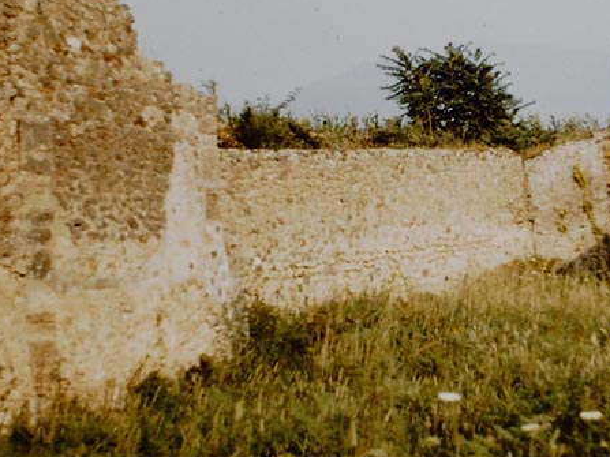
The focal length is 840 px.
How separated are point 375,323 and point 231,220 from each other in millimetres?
3389

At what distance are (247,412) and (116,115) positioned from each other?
3.17 m

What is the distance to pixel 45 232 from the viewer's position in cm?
778

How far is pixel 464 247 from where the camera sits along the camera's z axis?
1745 cm

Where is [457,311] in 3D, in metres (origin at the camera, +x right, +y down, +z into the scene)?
(2.10, 1.14, 11.34)

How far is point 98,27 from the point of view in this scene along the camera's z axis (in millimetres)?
8373

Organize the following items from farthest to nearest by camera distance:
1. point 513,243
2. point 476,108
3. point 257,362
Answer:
point 476,108 → point 513,243 → point 257,362

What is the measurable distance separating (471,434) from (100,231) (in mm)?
3905

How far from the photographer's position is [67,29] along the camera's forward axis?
8.12 meters

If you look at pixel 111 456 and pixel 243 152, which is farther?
pixel 243 152

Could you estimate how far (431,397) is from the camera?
7.70 meters

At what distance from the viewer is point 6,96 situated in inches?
301

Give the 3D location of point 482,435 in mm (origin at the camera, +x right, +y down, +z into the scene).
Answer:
(1434, 1668, 6696)

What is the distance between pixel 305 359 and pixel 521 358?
2569 mm

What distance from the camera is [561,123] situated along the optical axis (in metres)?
23.1

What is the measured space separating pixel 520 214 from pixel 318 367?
10991mm

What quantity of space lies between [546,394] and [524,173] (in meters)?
12.5

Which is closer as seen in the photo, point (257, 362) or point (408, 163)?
point (257, 362)

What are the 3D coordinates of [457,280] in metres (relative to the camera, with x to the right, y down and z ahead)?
(3.13, 1.05, 16.89)

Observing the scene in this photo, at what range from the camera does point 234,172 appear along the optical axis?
13.8m

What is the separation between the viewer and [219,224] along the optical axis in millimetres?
9435

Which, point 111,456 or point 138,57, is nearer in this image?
point 111,456

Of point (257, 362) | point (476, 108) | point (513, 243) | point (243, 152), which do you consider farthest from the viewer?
point (476, 108)
